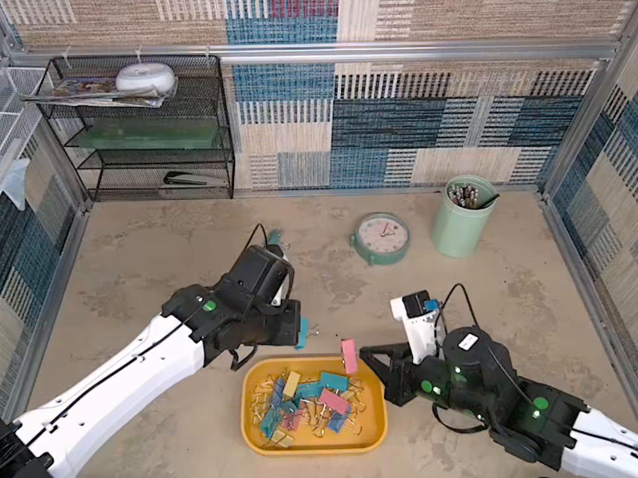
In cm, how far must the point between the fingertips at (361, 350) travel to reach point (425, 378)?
12.4
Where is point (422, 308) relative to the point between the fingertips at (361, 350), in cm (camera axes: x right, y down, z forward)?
6.9, -7.7, -9.2
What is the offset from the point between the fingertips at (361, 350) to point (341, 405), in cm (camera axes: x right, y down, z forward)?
-1.9, 12.4, 12.1
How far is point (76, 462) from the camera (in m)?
0.430
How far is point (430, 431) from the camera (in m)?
0.862
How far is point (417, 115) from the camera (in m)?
1.107
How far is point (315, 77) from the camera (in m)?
1.026
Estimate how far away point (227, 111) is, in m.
1.055
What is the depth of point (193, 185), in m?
1.120
